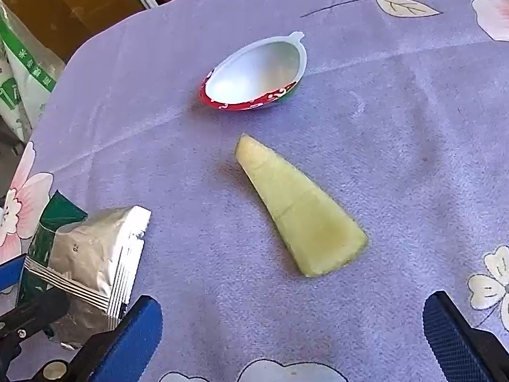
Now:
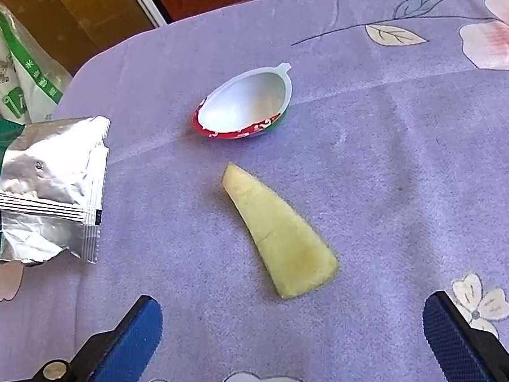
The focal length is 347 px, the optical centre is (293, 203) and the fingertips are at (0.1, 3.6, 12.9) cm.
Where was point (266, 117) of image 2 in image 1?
[280, 86]
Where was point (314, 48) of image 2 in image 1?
[325, 19]
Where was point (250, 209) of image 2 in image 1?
[266, 183]
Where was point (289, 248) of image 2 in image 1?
[311, 224]
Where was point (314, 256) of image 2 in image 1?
[338, 231]
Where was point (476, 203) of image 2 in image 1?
[503, 174]
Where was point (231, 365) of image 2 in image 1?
[250, 353]
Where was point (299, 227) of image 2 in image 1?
[321, 201]
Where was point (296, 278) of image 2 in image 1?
[320, 255]
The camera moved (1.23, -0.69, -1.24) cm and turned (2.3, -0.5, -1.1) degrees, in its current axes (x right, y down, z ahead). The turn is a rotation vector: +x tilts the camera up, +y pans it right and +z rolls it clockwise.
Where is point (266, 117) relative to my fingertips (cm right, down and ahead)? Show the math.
Same point in image 1: (280, 86)
Lens distortion: small
Without the rotation = (280, 86) rotated by (-2.3, 0.5, 1.1) degrees = (285, 101)
Parallax in x = 285 - 266 = 19 px
Pixels from centre = 285 - 293 = -8 px
Depth = (focal length * move right - pixels from centre * move ahead) / parallax = (347 * 1.23 - (-8) * (-1.24)) / 19 = (426.81 - 9.92) / 19 = 416.89 / 19 = 21.9 cm
Right of the camera ~ -1.7 cm
Down from the camera ~ -5.6 cm
From the fingertips = (right, down, depth) - fingertips = (-1.7, -5.6, 21.9) - (0.1, 3.6, 12.9) = (-1.8, -9.2, 9.0) cm
Between the fingers? no
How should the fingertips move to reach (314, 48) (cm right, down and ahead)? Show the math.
Same point in image 1: (325, 19)
Lens distortion: too large to triangulate
Estimated depth ~ 25.6 cm
Right of the camera ~ 1.7 cm
Down from the camera ~ -12.4 cm
From the fingertips = (right, down, depth) - fingertips = (1.7, -12.4, 25.6) - (0.1, 3.6, 12.9) = (1.6, -16.0, 12.7) cm
Between the fingers? no
